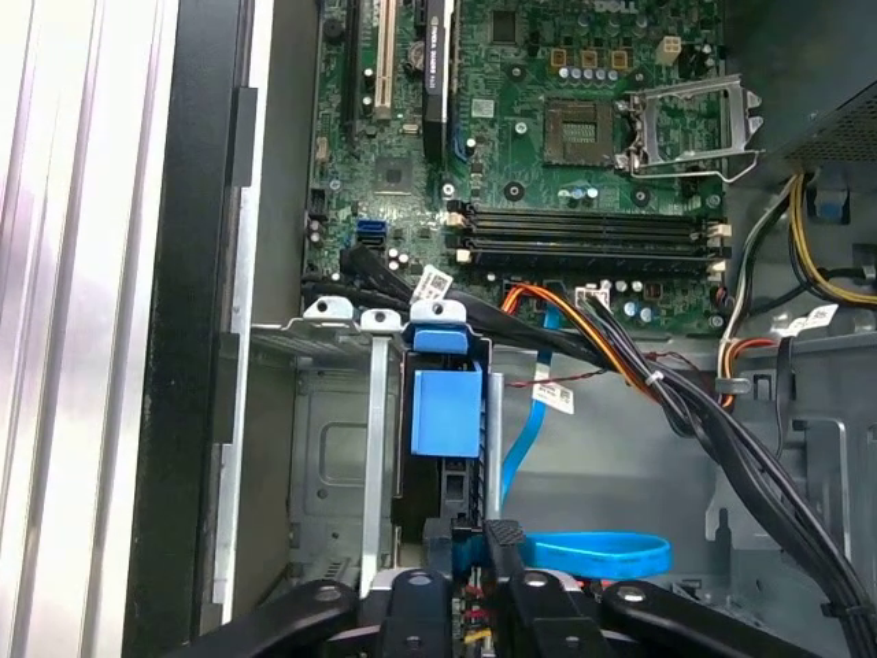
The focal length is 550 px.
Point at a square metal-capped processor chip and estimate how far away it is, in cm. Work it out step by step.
Location: (580, 140)
Endpoints: (544, 131), (611, 134)
Size in the image = sqrt((611 - 544)^2 + (134 - 131)^2) = 67 px
Actual size: about 4.0 cm
Distance = focal length * actual size / size in the image = 550 * 4.0 / 67 = 32.8 cm
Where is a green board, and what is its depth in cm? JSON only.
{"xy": [507, 82], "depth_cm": 33.3}
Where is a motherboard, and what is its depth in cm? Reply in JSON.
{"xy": [476, 126], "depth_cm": 33.0}
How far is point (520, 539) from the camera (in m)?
0.14
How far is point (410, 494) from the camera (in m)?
0.17
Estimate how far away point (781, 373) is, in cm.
24.9
